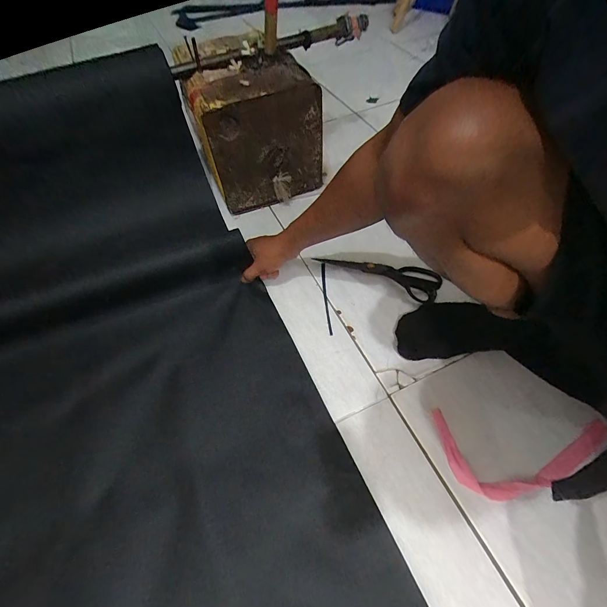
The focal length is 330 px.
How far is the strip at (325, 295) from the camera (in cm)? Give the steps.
Opposite edges: (322, 262), (330, 336)
Physical span ≈ 14.1 cm
Span in the image = √((330 - 322)² + (336 - 262)²) = 74 px
Distance from the camera = focal length × physical span / span in the image = 330 × 14.1 / 74 = 62.9 cm
